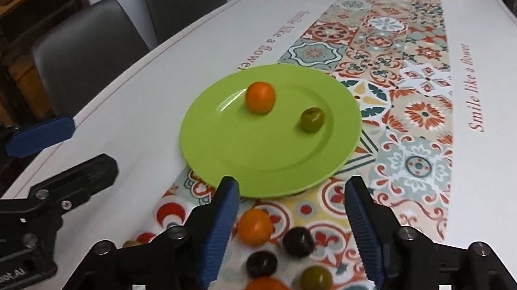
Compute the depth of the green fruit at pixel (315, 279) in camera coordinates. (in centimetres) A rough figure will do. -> 18 centimetres.
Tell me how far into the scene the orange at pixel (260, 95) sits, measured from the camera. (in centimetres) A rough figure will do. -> 33 centimetres.
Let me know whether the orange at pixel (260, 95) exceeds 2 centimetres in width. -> Yes.
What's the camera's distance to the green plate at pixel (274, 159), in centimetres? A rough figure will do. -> 29 centimetres.
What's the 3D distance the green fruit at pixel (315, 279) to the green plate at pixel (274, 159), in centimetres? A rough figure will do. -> 14 centimetres.
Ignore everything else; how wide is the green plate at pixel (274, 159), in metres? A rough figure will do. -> 0.22 metres.
